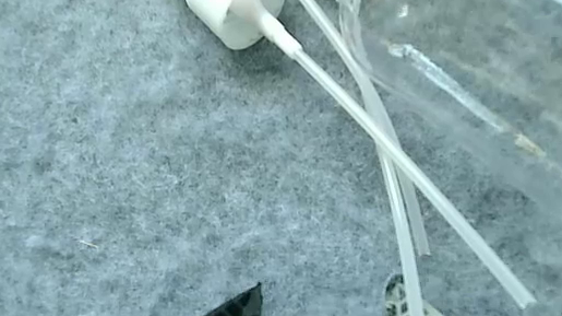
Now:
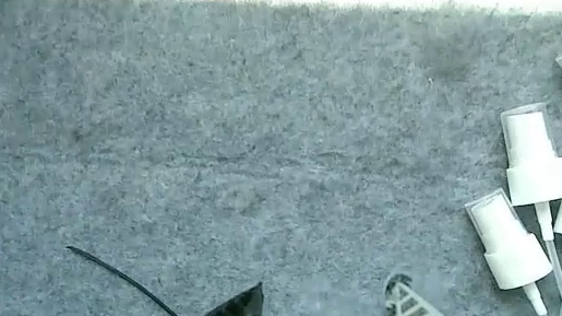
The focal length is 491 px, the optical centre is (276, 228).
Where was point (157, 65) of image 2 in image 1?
out of view
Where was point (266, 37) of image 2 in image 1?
out of view
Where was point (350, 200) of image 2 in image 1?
[13, 21]
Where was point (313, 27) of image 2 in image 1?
out of view
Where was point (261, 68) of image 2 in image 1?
out of view
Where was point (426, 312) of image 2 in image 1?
on the gripper
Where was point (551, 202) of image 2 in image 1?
out of view
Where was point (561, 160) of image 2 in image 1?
out of view
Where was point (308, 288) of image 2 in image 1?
out of view
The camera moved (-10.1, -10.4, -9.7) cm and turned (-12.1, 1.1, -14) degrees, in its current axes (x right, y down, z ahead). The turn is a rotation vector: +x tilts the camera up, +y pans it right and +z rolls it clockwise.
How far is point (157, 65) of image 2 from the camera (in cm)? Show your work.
Same point in image 1: out of view, so can't triangulate
Depth by eye ≈ 24.8 cm
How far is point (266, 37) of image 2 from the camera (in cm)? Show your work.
Same point in image 1: out of view, so can't triangulate
Depth by eye ≈ 23.7 cm
